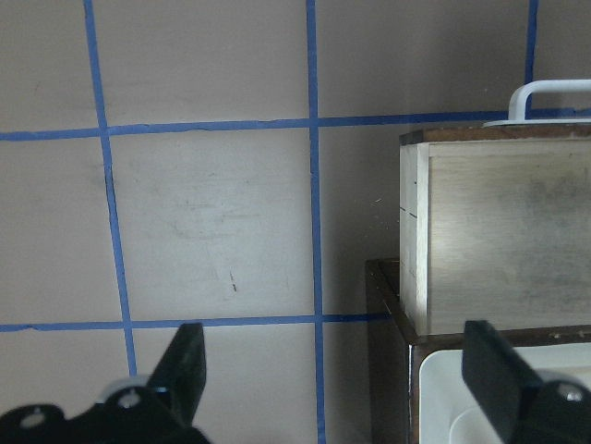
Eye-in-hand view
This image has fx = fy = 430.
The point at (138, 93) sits forty-eight centimetres from the camera.
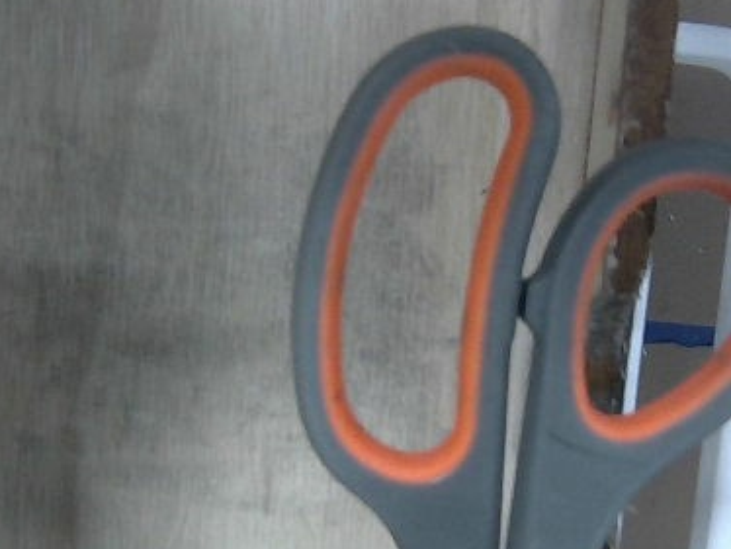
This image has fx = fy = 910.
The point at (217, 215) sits twenty-five centimetres from the camera.
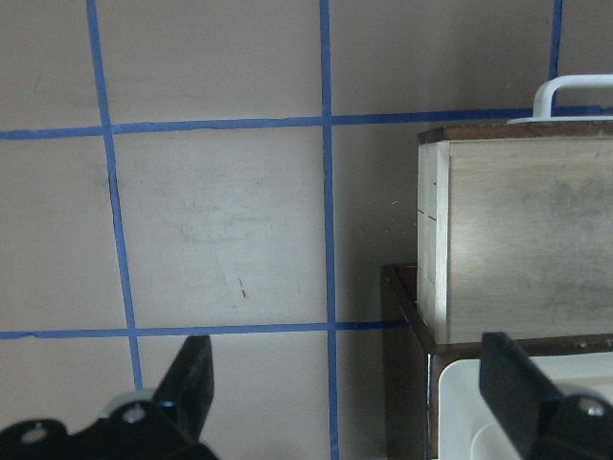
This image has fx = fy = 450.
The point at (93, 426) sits ten centimetres from the camera.
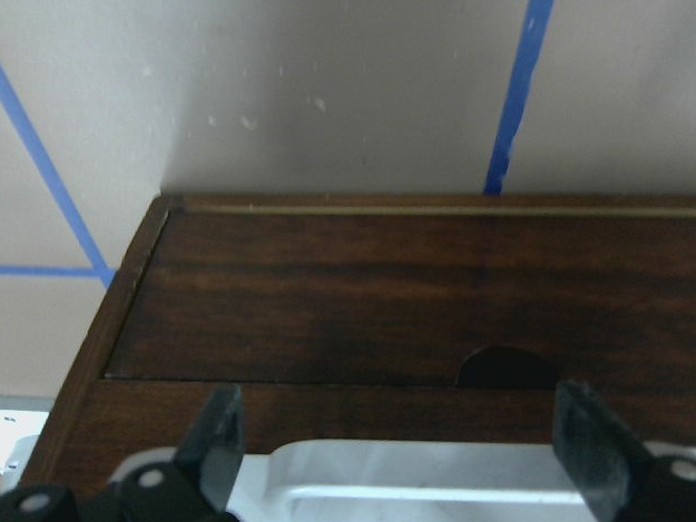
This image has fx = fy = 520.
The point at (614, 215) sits twenty-six centimetres from the camera.
